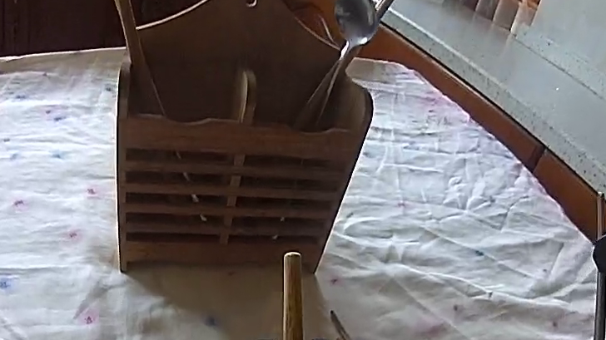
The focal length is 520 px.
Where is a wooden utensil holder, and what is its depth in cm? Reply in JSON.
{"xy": [212, 188], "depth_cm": 30.6}
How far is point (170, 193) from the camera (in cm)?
30.1
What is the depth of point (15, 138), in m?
0.42
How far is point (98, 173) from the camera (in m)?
0.40
